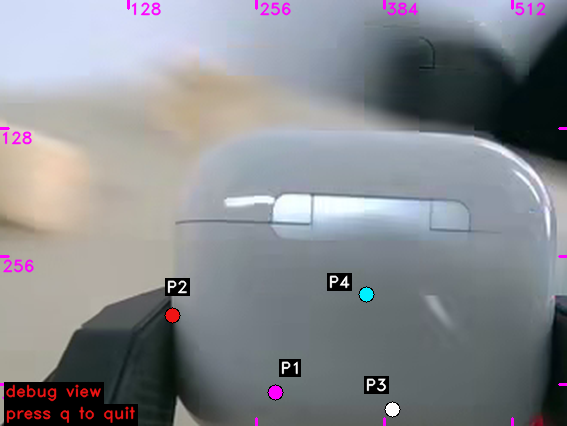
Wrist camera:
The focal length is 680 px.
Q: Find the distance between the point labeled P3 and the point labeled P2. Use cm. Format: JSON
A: {"result_cm": 3.2}
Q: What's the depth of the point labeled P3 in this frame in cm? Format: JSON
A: {"result_cm": 8.6}
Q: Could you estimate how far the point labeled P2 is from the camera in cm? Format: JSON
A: {"result_cm": 9.3}
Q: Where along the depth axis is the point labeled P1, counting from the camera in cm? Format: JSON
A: {"result_cm": 8.7}
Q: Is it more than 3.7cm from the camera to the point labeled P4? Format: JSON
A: {"result": true}
